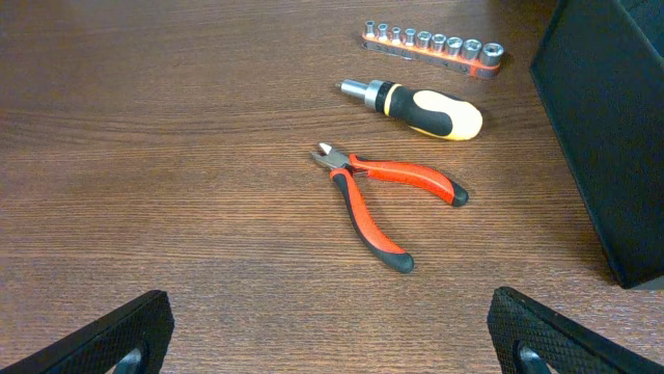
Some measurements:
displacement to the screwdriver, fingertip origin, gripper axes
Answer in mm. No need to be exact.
right 69 mm, then up 18 mm, then forward 156 mm
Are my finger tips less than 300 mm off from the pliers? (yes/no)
yes
